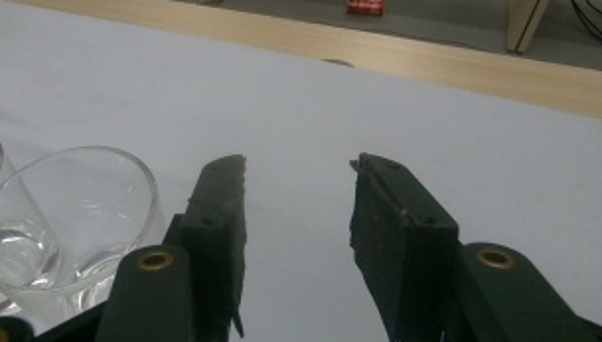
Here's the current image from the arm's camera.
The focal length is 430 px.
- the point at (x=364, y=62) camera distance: 418 mm
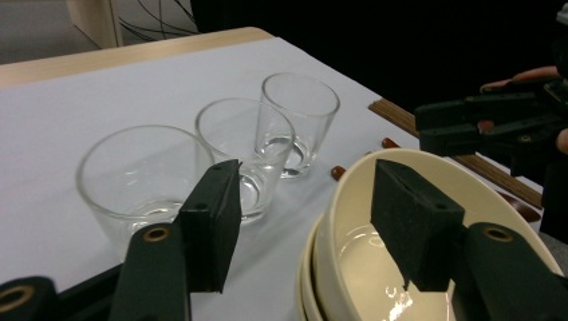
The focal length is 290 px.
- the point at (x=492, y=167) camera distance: 394 mm
